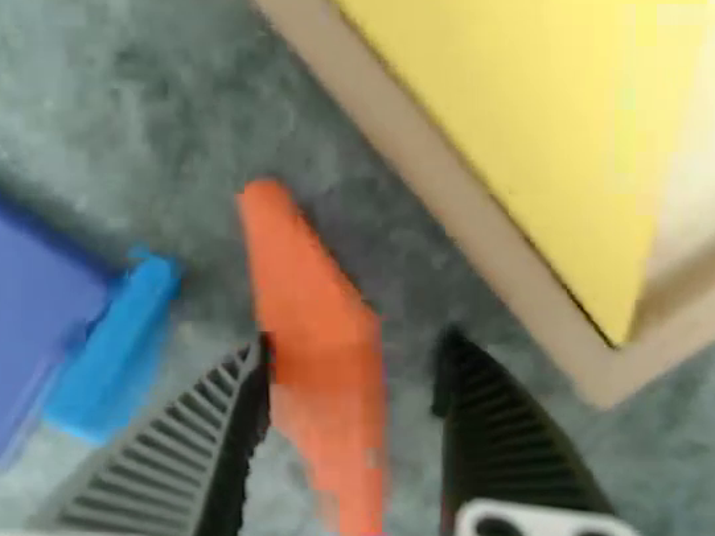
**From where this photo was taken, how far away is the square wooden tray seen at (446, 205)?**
107 mm

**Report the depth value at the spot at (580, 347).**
117 mm

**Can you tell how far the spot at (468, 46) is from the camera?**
97 mm

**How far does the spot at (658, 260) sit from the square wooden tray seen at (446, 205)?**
43 mm

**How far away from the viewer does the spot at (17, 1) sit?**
102 mm

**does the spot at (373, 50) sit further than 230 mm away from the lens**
No

